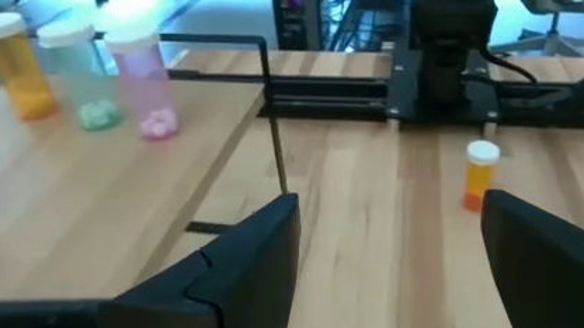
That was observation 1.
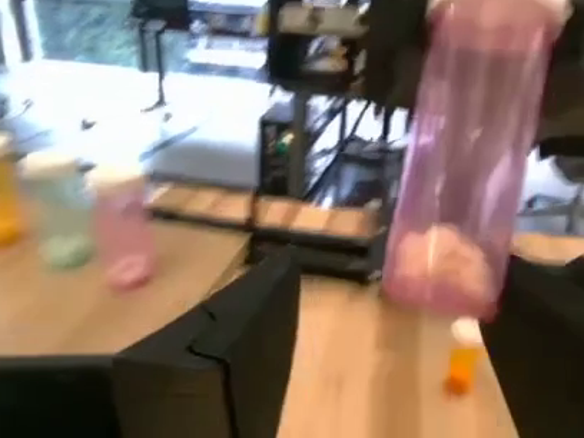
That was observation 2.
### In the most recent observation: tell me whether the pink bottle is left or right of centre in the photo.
Left.

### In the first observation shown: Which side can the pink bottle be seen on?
Left.

